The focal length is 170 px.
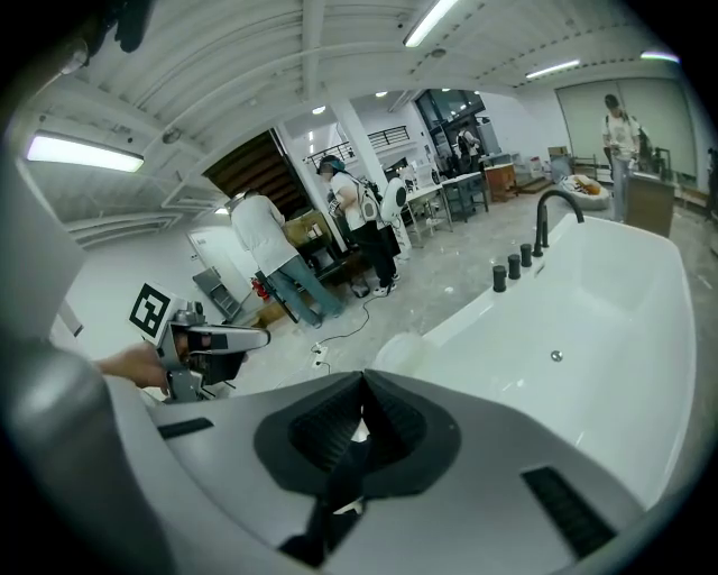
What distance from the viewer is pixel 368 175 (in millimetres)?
2250

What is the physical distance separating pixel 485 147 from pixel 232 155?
6.669 m

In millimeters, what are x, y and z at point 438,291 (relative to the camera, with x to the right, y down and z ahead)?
(722, 34, 1539)

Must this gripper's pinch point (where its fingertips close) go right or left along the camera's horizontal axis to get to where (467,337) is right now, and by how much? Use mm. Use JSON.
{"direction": "right", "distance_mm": 338}

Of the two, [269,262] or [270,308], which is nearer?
[269,262]

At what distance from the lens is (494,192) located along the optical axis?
2867 millimetres

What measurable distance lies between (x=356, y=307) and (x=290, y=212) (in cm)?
264.2

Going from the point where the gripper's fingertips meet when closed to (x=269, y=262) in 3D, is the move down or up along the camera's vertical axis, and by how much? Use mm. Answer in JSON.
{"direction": "up", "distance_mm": 294}

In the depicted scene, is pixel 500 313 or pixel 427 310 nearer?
pixel 500 313

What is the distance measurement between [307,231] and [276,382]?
192.5 cm

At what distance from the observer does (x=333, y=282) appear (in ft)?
8.529

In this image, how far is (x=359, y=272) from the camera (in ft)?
8.616

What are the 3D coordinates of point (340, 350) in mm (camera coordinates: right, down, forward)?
(-194, 559, 1443)

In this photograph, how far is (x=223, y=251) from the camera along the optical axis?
376.2cm

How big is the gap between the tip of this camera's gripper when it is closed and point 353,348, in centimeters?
138.1

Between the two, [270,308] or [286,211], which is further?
[286,211]

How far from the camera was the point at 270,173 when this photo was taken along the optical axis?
8.758 feet

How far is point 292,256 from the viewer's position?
1.524 meters

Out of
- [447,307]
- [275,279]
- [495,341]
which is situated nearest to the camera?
[495,341]

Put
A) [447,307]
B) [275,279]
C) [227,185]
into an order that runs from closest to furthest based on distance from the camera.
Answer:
[447,307] → [275,279] → [227,185]

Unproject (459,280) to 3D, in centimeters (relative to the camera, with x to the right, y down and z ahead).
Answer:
(95.0, -7.5, 153.1)

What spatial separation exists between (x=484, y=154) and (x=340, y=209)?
227.56 inches

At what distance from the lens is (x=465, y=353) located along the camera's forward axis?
476 millimetres

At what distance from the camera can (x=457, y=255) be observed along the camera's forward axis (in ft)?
6.247

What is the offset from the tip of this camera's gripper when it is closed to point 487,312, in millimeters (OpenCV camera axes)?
(418, 29, 375)

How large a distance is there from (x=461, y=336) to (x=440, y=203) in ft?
10.954

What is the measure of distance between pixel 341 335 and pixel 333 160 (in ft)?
5.673
